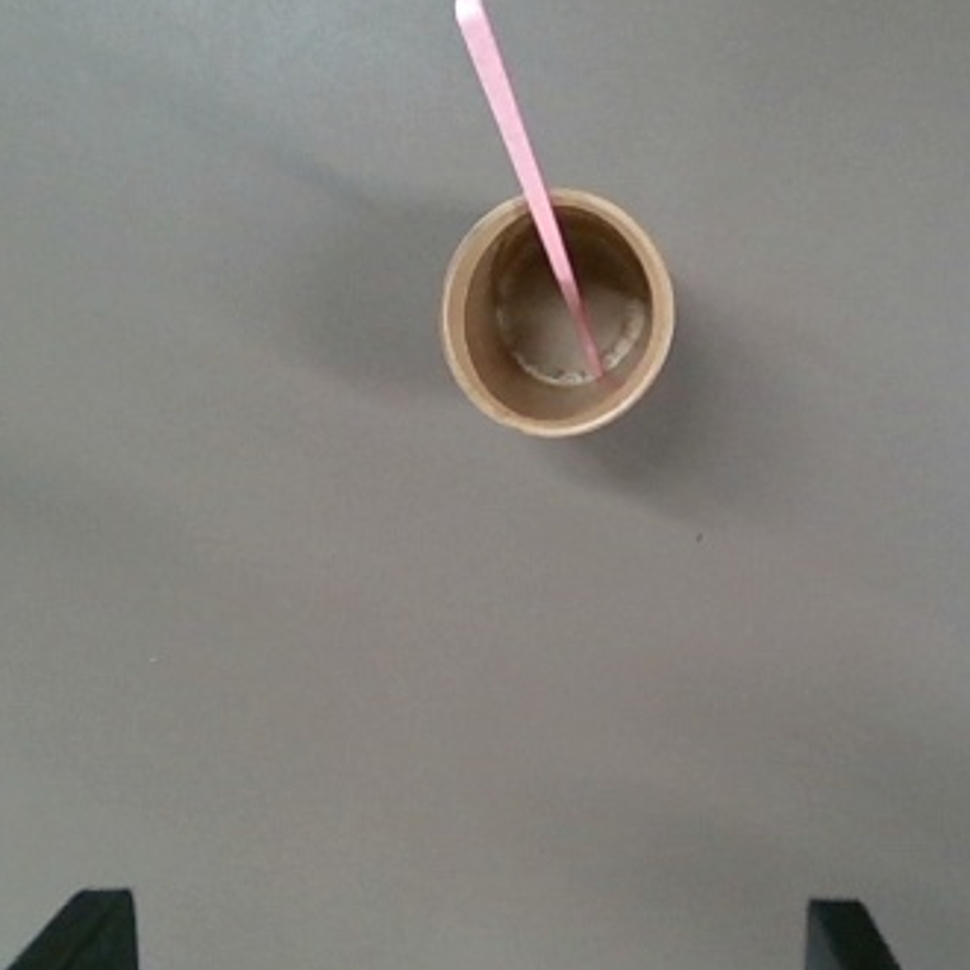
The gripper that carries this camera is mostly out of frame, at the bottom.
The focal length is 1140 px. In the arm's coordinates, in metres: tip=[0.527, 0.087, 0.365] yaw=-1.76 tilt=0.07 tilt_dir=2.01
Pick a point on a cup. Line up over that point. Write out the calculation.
Cup: at (512, 345)
Where the gripper would land: (568, 514)
Error right in the picture ≈ -0.023 m
Error up in the picture ≈ 0.078 m
Picture right, in the arm's axes = (cos(yaw), sin(yaw)) = (cos(-1.76), sin(-1.76)) = (-0.188, -0.982)
Picture up, in the arm's axes = (-sin(yaw), cos(yaw)) = (0.982, -0.188)
Move = error right × picture right + error up × picture up = -0.023 × (-0.188, -0.982) + 0.078 × (0.982, -0.188) = (0.081, 0.008) m
New position = tip + move = (0.527, 0.087) + (0.081, 0.008) = (0.608, 0.095) m
Distance to move = √(0.081² + 0.008²) = 0.081 m
Lined up before moving (within 0.02 m)? 0.081 ≥ 0.02, so no
